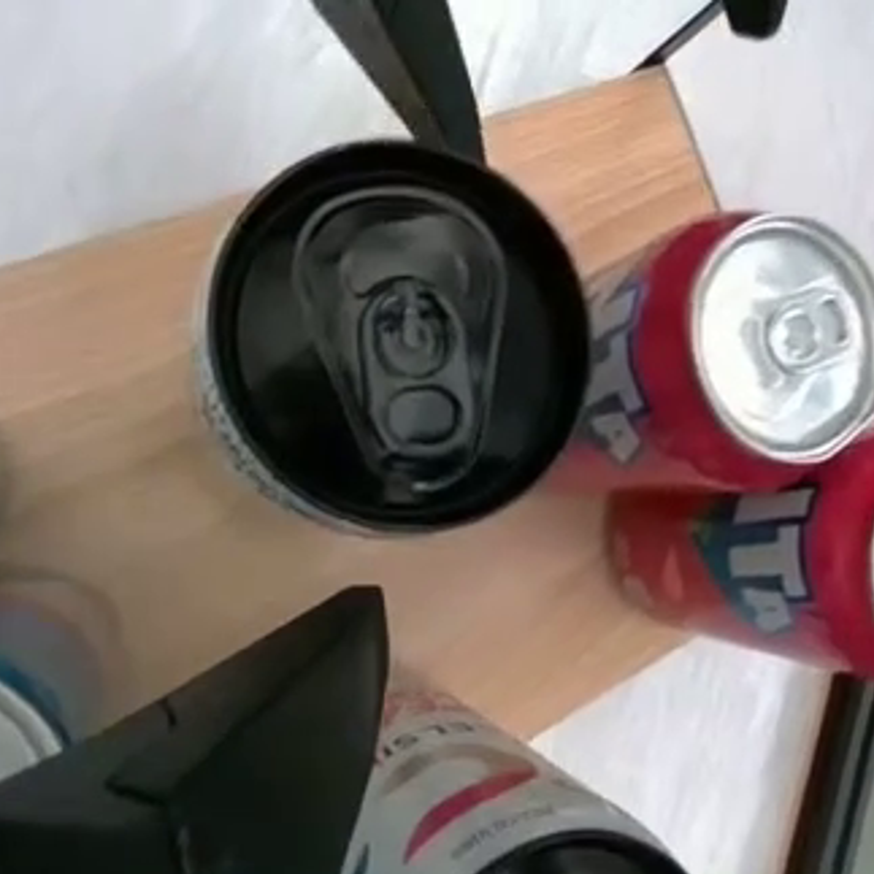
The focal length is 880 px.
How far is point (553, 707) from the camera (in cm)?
29.4
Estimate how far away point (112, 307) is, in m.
0.244
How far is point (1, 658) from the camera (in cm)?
13.0
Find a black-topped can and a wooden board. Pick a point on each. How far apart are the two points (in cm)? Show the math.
Black-topped can: at (391, 309), depth ≈ 12.1 cm
Wooden board: at (55, 336), depth ≈ 23.9 cm
Difference in the image plane ≈ 11.5 cm
Depth difference = 23.9 − 12.1 = 11.8 cm
Distance = √(difference in the image plane² + depth difference²) = √(11.5² + 11.8²) = 16.5 cm
